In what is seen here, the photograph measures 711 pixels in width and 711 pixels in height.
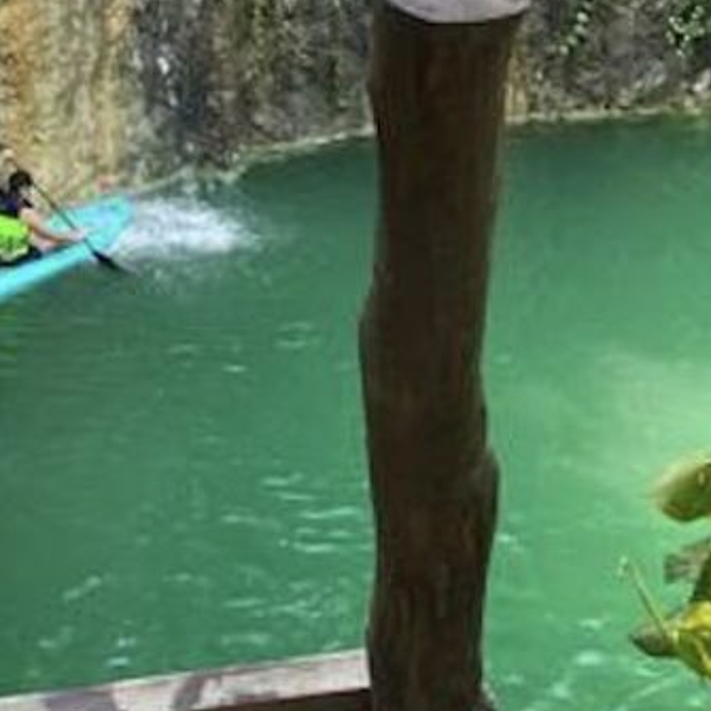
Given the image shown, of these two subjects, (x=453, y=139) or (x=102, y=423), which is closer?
(x=453, y=139)

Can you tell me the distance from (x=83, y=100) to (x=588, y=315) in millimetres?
2851

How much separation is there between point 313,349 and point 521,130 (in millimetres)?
3899

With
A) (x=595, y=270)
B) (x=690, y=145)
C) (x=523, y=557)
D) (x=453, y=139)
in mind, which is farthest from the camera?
(x=690, y=145)

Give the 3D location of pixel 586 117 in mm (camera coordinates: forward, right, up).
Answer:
(11675, 1448, 1490)

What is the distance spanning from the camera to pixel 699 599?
7.05 feet

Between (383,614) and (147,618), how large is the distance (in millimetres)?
3479

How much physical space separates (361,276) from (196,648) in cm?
346

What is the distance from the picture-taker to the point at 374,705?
2445 mm

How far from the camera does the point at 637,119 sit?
38.4ft

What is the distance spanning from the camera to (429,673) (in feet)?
7.78

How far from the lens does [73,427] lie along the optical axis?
7083 mm

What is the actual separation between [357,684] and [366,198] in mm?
7616

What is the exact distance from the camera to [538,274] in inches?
353

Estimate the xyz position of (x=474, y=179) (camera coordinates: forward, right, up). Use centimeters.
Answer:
(197, 13, 19)

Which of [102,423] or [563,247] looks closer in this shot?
[102,423]

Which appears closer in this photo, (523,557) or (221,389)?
(523,557)

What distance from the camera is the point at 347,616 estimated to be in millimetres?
5740

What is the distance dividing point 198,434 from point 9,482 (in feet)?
2.68

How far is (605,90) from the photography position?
11.7 meters

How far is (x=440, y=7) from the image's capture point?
182 centimetres

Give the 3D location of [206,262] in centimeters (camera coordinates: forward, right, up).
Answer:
(885, -71, 45)

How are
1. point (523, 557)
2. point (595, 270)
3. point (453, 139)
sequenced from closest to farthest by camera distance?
point (453, 139), point (523, 557), point (595, 270)
